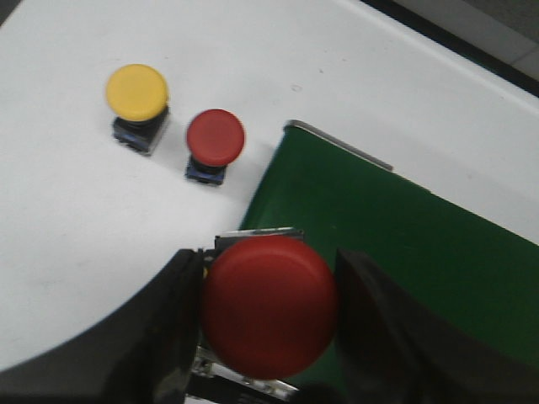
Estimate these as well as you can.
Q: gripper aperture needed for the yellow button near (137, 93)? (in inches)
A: 1.4
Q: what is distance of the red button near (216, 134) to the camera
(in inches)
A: 10.4
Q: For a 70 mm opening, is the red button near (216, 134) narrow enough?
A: Yes.
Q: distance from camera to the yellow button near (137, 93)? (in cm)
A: 26.1
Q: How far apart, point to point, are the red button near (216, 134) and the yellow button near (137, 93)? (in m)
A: 0.055
